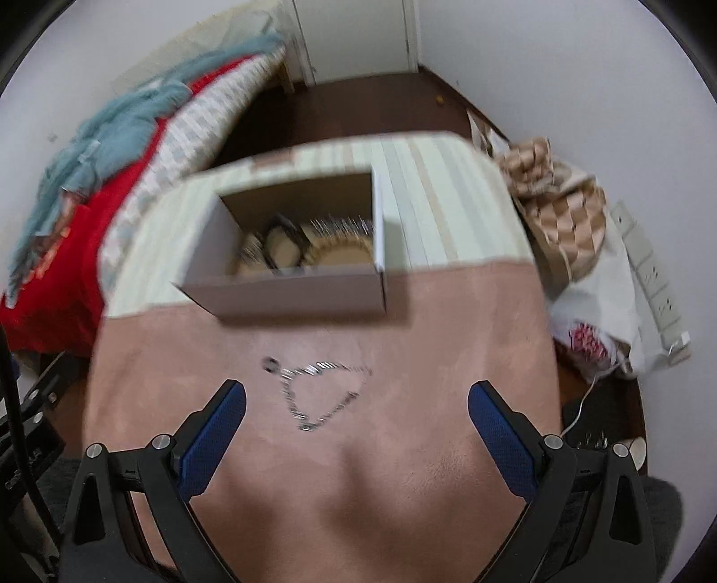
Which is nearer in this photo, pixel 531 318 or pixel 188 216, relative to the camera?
pixel 531 318

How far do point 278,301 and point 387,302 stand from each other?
0.322ft

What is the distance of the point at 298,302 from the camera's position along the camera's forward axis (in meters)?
0.232

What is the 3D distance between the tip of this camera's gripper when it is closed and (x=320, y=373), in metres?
0.108

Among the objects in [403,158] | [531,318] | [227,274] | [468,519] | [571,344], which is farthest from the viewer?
[571,344]

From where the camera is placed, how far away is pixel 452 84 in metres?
1.273

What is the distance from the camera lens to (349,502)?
0.581 ft

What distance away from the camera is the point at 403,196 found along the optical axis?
0.312 metres

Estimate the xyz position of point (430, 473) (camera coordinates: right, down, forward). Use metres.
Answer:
(0.058, 0.131, 0.180)

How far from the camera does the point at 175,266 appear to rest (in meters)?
0.317

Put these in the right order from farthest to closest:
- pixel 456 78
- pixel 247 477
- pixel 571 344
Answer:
1. pixel 456 78
2. pixel 571 344
3. pixel 247 477

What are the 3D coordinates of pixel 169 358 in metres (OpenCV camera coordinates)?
(-0.210, 0.060, 0.256)

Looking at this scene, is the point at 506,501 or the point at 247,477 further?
the point at 247,477

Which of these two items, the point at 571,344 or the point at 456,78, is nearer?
the point at 571,344

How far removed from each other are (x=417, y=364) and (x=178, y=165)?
646 millimetres

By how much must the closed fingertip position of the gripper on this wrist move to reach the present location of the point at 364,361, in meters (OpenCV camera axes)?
(0.007, 0.012, 0.101)

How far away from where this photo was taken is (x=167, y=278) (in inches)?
12.19

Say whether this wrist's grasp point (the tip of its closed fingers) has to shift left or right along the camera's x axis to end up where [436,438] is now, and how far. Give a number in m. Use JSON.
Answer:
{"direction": "right", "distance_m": 0.062}

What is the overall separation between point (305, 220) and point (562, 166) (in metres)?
0.781

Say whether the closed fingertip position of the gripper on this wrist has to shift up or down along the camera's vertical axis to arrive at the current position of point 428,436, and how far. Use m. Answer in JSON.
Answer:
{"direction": "down", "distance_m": 0.067}

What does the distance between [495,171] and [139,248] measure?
22.42 inches

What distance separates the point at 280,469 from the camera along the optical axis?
7.68 inches

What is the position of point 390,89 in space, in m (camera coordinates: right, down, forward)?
(0.240, -1.511, 1.492)

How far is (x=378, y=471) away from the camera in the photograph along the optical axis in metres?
0.187

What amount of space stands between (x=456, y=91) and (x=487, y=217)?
5.350 ft

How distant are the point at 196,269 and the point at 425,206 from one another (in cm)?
25.8

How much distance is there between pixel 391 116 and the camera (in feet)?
4.146
